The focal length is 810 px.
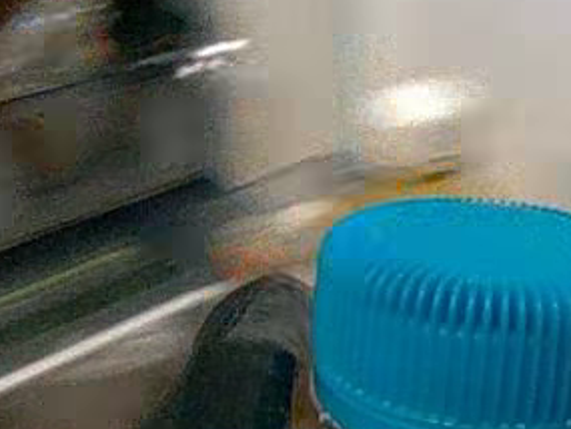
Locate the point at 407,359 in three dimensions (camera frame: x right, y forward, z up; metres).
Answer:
(0.010, 0.062, -0.011)

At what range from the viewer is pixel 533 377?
59mm

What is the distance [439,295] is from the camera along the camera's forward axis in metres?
0.061

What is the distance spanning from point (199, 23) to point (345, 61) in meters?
0.139

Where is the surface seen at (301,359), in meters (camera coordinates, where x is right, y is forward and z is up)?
(0.001, 0.073, -0.013)

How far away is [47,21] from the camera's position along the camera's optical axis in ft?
1.714

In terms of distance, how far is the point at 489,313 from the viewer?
0.059 metres

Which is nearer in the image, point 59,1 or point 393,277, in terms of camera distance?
point 393,277

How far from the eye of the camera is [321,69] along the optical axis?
48.8 cm

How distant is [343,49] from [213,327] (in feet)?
1.297

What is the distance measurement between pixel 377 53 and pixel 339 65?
0.201 ft

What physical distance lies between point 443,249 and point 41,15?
19.68 inches

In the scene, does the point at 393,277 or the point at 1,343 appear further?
the point at 1,343

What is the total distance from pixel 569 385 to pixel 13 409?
1.511 ft

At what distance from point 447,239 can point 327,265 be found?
0.035 ft

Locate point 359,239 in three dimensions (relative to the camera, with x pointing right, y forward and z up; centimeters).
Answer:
(0.6, 7.0, -0.2)

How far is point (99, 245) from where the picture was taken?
59.5 cm

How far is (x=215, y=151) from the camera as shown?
61.6 centimetres

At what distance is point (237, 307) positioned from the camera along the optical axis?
8.0cm

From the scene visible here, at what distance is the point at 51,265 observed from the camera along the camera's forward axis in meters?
0.581
